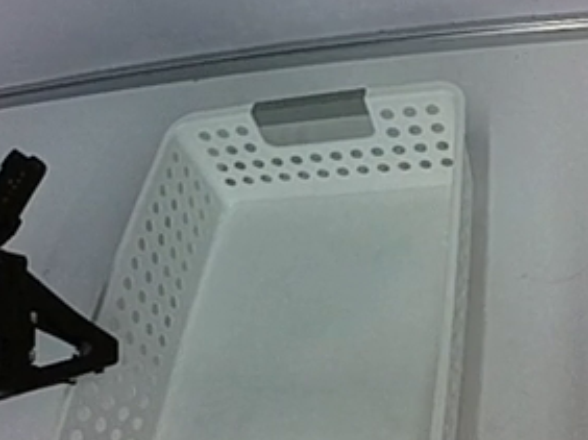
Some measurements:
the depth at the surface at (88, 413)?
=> Somewhere near 40.6 centimeters.
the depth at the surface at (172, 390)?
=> Somewhere near 47.9 centimeters.
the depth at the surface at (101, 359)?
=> Somewhere near 39.3 centimeters.
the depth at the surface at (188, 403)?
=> Somewhere near 46.9 centimeters.
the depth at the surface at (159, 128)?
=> Somewhere near 65.7 centimeters.
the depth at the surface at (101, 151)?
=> Somewhere near 66.6 centimeters.
